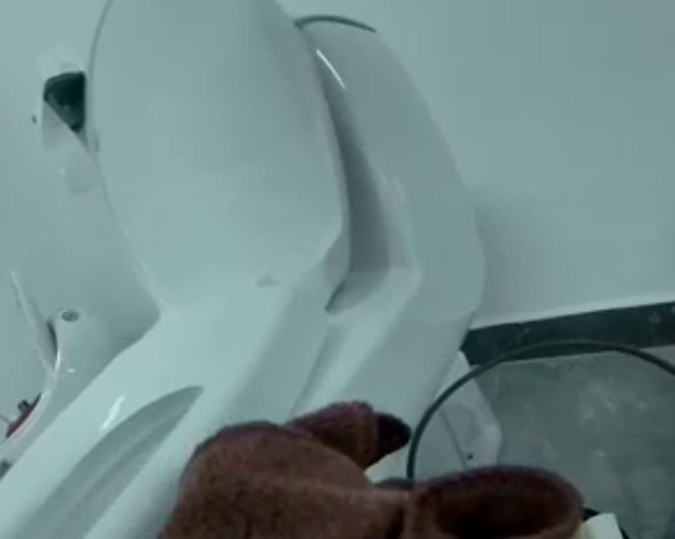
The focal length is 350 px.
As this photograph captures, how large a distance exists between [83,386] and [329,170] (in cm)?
98.9

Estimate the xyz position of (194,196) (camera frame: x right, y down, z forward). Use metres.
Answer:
(-0.148, -0.083, 0.364)

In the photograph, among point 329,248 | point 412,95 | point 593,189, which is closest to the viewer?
point 329,248

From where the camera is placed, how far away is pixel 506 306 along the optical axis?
2.123ft

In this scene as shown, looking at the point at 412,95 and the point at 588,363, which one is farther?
the point at 588,363

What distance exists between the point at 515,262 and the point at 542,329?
14.3 centimetres

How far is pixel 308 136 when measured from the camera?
0.280 metres

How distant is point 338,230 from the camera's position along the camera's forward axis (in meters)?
0.279

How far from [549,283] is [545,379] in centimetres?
18.2

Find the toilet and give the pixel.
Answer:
(233, 290)

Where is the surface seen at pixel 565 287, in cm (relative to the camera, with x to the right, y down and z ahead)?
(41.0, 1.0, 58.5)

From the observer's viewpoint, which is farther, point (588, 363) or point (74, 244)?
point (74, 244)

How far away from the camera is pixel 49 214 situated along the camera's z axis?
1172 millimetres

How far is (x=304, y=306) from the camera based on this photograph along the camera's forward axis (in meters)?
0.209

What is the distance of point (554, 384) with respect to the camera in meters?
0.574

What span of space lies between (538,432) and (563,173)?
16.69 inches

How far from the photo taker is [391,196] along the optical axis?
28.2cm

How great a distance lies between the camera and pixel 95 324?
0.950m
